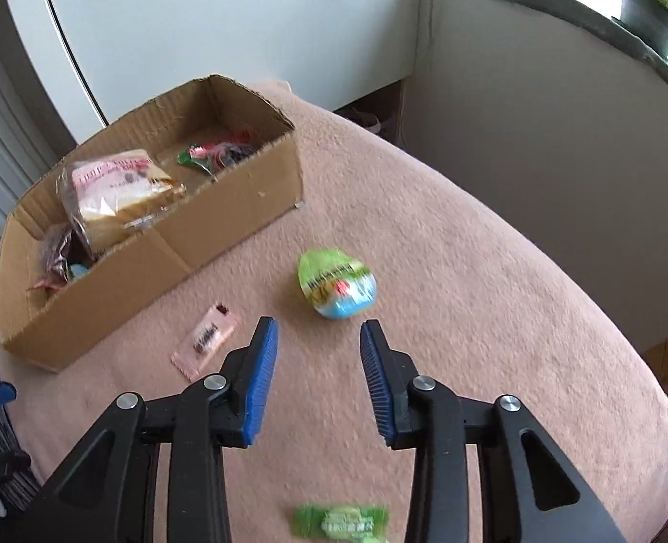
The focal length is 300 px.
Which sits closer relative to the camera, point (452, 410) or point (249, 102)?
point (452, 410)

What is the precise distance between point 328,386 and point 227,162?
0.526 feet

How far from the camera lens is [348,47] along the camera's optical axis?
399mm

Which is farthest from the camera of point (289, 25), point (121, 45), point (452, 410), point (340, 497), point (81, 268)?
point (289, 25)

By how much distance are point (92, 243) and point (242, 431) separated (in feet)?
0.568

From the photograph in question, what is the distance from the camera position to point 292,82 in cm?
38.6

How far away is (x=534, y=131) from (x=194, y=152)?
59.1 cm

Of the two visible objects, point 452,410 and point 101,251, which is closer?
point 452,410

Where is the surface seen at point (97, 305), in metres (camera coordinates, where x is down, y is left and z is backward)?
(0.023, 0.142, -0.136)

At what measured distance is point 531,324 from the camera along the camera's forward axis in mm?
162

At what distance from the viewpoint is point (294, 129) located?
16.2 centimetres

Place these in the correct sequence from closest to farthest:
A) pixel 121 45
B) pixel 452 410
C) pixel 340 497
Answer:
pixel 452 410
pixel 340 497
pixel 121 45

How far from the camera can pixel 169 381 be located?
0.151 m

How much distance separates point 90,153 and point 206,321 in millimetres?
210

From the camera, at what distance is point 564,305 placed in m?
0.164

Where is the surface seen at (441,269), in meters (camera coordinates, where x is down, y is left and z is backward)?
(-0.001, -0.070, -0.184)

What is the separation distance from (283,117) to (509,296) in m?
0.189

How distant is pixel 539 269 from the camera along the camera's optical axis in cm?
17.9

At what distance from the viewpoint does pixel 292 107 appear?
276 mm

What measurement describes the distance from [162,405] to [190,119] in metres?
0.279

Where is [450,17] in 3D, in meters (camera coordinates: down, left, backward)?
(-0.496, -0.244, -0.389)

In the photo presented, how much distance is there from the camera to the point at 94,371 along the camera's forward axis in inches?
5.84

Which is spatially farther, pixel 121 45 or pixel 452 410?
pixel 121 45
